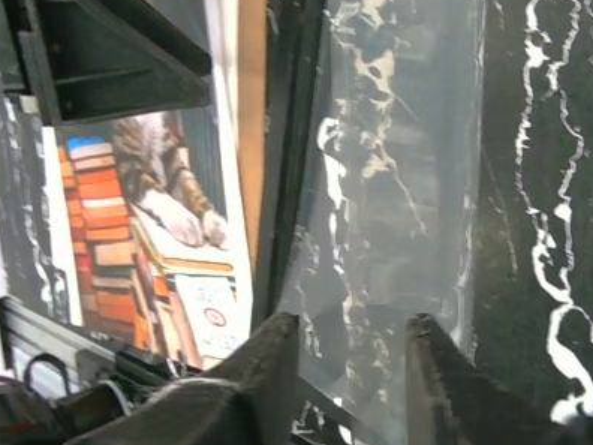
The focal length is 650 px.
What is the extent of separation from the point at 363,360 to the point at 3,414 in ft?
1.042

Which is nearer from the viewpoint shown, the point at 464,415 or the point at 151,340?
the point at 464,415

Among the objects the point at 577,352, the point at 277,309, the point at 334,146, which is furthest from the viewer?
the point at 277,309

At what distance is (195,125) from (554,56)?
271 millimetres

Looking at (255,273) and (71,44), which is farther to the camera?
(255,273)

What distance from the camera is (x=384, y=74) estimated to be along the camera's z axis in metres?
0.339

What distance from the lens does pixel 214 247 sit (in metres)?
0.478

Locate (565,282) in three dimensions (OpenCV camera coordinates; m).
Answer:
(0.121, 0.027, 0.280)

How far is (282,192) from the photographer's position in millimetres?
414

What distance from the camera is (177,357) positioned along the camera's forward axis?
543 mm

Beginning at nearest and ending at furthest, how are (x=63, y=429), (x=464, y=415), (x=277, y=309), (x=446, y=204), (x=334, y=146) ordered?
(x=464, y=415) → (x=446, y=204) → (x=334, y=146) → (x=277, y=309) → (x=63, y=429)

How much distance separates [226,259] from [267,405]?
13.86 inches

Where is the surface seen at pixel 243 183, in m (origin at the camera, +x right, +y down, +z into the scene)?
(-0.034, -0.025, 0.442)

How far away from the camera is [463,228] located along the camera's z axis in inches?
12.50

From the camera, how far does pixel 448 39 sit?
1.006 feet

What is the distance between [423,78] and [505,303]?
118mm

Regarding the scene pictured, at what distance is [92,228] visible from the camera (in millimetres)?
623

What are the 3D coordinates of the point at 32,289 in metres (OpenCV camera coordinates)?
(-0.294, 0.077, 0.772)

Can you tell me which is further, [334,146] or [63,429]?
[63,429]

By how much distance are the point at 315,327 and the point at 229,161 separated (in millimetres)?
126

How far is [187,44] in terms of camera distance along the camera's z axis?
390mm

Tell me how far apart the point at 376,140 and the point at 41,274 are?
1.688ft

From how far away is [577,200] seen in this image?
0.270m
